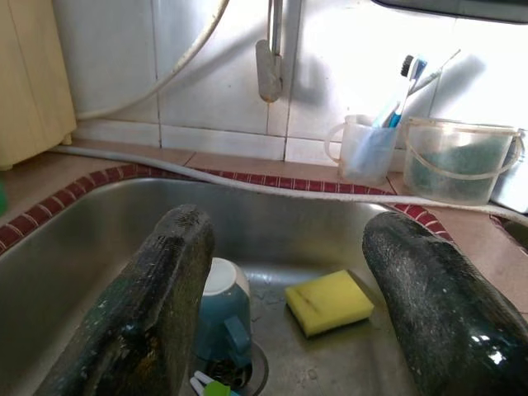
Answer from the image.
- the yellow sponge or the upturned blue cup in front: The upturned blue cup.
- true width of the yellow sponge: 9.7 cm.
